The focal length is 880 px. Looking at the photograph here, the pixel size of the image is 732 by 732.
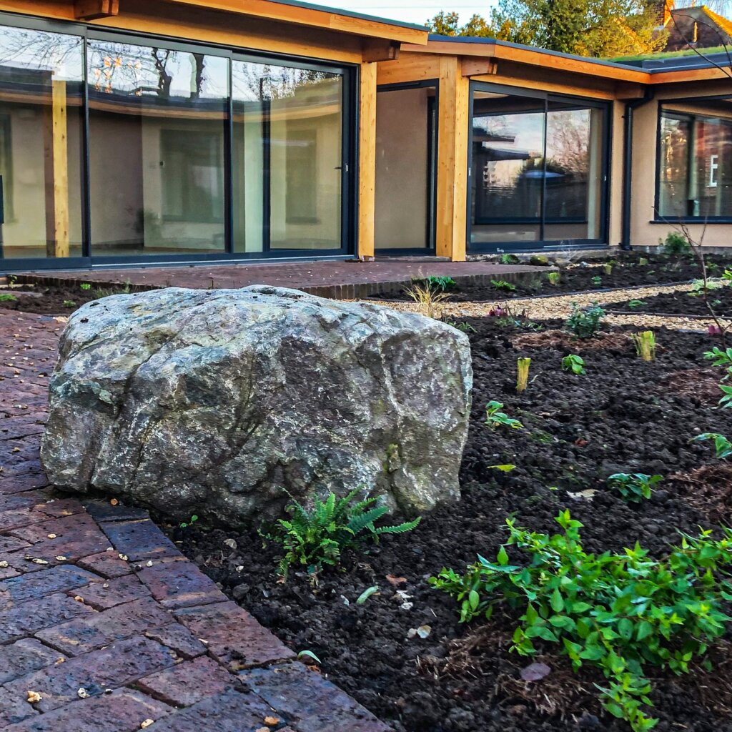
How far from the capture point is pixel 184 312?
284cm

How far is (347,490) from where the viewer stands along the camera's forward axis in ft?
8.47

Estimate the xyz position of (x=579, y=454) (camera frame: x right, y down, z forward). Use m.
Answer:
(0.79, 0.33, 3.27)

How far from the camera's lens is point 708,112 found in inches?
634

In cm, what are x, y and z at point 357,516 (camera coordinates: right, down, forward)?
(-3, 42, 248)

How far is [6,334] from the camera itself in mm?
5613

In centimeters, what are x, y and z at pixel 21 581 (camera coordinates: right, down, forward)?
(-86, 54, 220)

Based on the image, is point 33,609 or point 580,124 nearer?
point 33,609

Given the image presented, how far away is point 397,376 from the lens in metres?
2.68

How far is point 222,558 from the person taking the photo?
8.01ft

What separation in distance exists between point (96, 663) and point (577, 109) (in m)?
15.3

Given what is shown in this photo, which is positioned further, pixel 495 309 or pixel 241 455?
pixel 495 309

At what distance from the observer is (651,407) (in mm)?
3818

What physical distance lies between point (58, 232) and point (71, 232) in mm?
152

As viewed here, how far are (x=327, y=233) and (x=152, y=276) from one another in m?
3.88

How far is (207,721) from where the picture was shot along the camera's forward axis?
5.39 feet

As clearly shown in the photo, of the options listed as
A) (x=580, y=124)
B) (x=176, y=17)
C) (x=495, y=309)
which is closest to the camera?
(x=495, y=309)

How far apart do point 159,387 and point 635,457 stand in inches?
68.3

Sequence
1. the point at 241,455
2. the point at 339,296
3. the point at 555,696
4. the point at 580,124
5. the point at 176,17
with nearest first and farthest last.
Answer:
the point at 555,696 → the point at 241,455 → the point at 339,296 → the point at 176,17 → the point at 580,124

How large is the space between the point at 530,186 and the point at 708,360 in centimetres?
1064

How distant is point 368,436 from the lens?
102 inches

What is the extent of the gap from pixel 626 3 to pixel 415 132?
22.6m

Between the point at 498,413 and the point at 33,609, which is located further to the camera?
the point at 498,413
